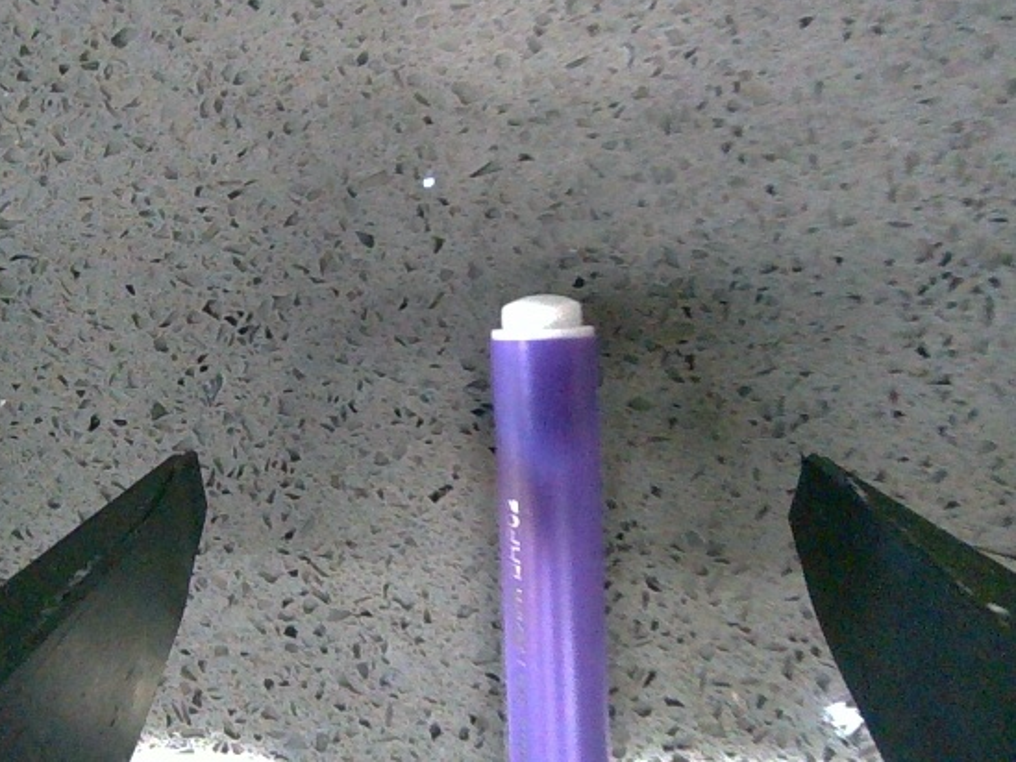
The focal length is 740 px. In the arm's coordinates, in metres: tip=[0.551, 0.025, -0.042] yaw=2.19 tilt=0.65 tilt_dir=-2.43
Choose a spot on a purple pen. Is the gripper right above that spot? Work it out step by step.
Purple pen: pixel (545, 346)
Where the gripper would land: (485, 476)
Offset right in the image ≈ 0.009 m
Offset up in the image ≈ 0.019 m
Image right, in the arm's axes = (cos(yaw), sin(yaw)) = (cos(2.19), sin(2.19)) = (-0.580, 0.814)
Image up, in the arm's axes = (-sin(yaw), cos(yaw)) = (-0.814, -0.580)
Move = offset right × image right + offset up × image up = 0.009 × (-0.580, 0.814) + 0.019 × (-0.814, -0.580) = (-0.021, -0.004) m
Target = tip + move = (0.551, 0.025) + (-0.021, -0.004) = (0.530, 0.021) m
Distance to move = √((-0.021)² + (-0.004)²) = 0.021 m
Lined up (within 0.02 m)? 0.021 ≥ 0.02, so no
